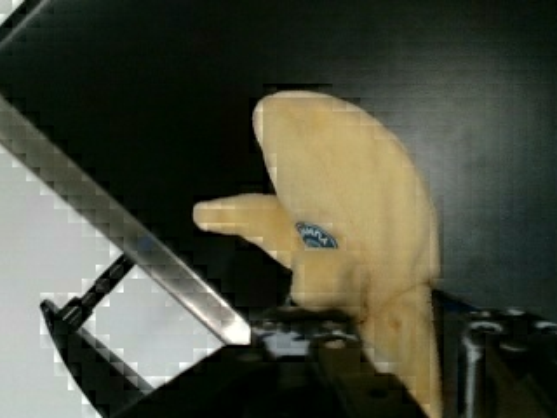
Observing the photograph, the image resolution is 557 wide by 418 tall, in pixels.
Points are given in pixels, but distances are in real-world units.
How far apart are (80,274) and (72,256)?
0.015 m

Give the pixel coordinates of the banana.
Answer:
(357, 218)

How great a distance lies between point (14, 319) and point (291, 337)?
0.361 meters

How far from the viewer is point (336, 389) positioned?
0.087 m

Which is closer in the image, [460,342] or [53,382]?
[460,342]

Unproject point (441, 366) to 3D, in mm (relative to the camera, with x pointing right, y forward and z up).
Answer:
(44, 147, -42)

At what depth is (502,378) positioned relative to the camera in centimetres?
11.3

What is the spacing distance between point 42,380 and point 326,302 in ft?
1.138

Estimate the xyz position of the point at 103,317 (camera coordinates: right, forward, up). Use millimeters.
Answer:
(-134, 409, -83)

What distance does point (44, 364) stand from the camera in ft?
1.345

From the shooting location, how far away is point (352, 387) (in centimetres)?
8.8

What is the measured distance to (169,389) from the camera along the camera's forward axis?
3.80 inches

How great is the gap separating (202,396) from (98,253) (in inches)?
13.27

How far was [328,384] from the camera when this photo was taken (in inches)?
3.59

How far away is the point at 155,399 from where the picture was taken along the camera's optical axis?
93mm

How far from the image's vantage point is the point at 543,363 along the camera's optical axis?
107 mm
